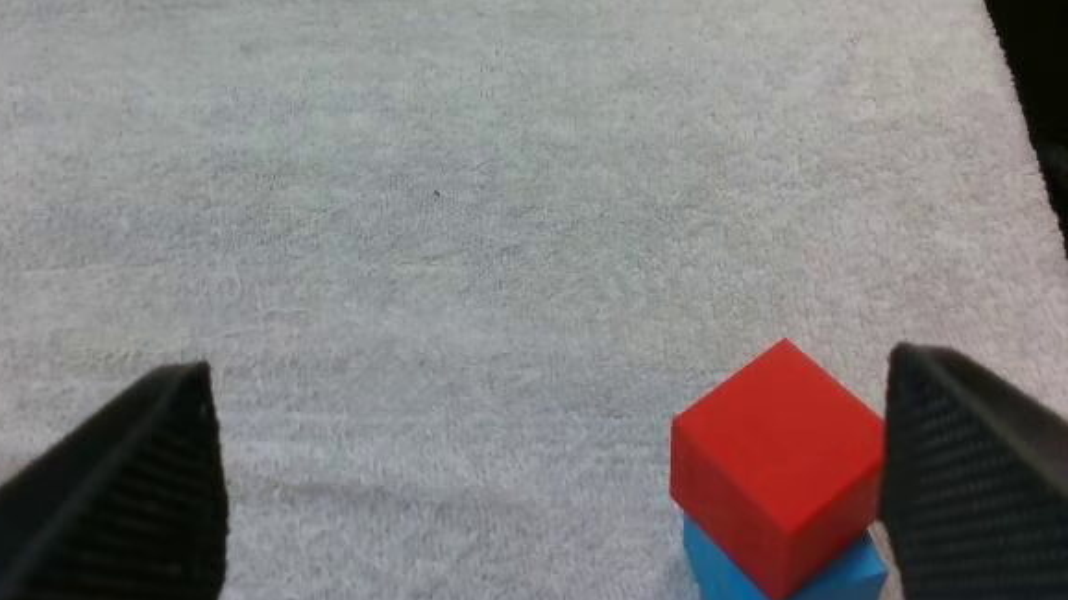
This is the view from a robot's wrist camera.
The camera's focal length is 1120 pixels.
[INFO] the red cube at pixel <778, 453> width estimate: 50 millimeters
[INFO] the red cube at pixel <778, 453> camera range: 266 millimeters
